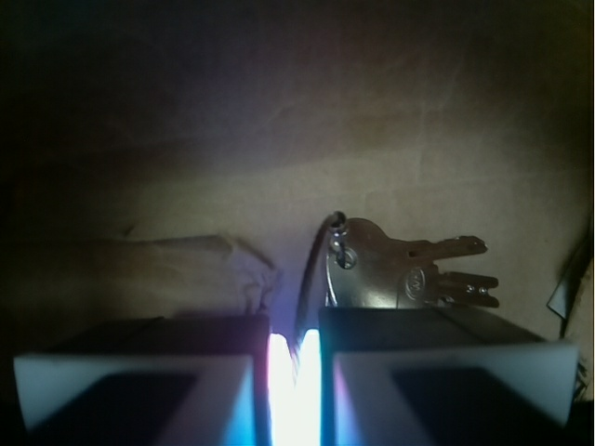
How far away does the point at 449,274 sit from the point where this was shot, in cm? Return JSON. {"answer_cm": 8.4}
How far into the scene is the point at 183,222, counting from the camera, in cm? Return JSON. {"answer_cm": 8.2}
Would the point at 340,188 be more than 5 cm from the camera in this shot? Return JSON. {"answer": true}
